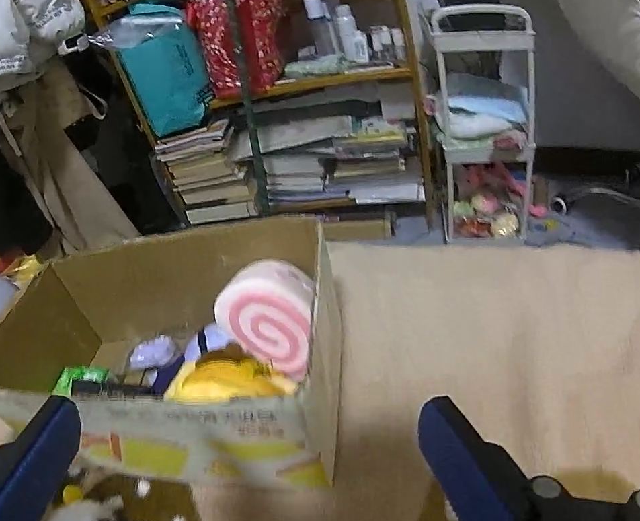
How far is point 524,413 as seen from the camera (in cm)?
25.1

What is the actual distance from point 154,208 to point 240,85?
19.60 inches

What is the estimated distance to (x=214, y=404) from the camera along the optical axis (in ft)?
0.563

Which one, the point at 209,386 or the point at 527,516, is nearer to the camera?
the point at 527,516

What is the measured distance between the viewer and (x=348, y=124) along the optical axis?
977mm

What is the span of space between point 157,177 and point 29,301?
2.798ft

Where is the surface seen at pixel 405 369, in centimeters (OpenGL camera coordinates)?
(6.6, -8.1, -30.4)

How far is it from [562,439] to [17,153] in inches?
45.42

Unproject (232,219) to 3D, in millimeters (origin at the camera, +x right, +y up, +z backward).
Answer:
(-239, 115, -1119)

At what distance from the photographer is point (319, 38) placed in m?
0.893

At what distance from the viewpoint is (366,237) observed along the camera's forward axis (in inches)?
43.29

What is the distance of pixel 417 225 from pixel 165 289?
2.840ft

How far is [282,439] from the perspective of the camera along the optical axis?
19.0 centimetres

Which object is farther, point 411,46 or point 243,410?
point 411,46

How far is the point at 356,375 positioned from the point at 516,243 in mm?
764

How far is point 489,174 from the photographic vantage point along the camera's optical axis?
1.042 meters

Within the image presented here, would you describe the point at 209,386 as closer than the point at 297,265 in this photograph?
Yes

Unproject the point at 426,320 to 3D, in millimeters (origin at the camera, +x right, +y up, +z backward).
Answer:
(90, -48, -338)

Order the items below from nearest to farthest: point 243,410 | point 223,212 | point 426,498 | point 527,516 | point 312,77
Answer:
point 527,516 < point 243,410 < point 426,498 < point 312,77 < point 223,212

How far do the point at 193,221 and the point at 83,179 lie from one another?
1.082 feet

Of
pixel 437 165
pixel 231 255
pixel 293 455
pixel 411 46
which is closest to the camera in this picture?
pixel 293 455

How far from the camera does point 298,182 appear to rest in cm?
105.2

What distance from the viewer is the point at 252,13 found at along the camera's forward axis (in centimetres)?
76.6
